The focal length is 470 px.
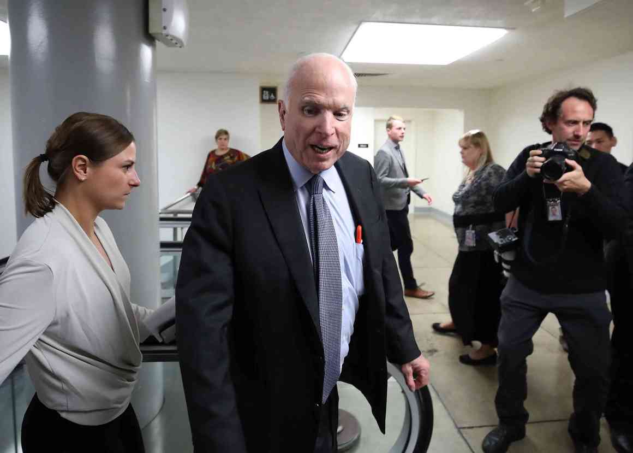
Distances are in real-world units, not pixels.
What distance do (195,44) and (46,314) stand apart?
16.9 feet

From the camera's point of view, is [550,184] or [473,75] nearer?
[550,184]

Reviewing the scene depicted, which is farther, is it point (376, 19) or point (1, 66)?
point (1, 66)

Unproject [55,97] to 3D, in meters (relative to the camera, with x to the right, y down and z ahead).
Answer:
(-1.08, -0.53, 1.95)

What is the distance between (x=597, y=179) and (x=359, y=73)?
19.1 ft

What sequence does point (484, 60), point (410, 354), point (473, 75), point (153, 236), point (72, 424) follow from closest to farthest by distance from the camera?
point (72, 424) → point (410, 354) → point (153, 236) → point (484, 60) → point (473, 75)

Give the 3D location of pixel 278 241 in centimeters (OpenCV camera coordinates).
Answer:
(-9, 3, 109)

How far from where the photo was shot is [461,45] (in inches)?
212

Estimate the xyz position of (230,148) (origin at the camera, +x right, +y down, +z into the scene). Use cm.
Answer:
(-136, -123, 741)

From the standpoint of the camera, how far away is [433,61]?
6.33 m

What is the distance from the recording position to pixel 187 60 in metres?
6.57

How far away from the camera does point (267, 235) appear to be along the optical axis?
42.8 inches

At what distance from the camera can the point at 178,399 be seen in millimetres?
2869

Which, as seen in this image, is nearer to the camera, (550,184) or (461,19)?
(550,184)

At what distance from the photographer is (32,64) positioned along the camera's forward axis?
1928 millimetres

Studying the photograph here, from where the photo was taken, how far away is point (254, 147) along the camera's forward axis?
783 centimetres

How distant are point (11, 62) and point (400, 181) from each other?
3.23 meters

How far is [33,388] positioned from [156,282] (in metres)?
0.74

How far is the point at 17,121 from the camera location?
198cm

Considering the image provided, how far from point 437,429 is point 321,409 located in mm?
1743

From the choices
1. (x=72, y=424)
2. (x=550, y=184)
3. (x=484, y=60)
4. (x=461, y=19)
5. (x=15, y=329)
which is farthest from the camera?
(x=484, y=60)

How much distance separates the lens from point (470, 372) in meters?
3.27

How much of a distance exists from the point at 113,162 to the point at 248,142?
6.75 metres
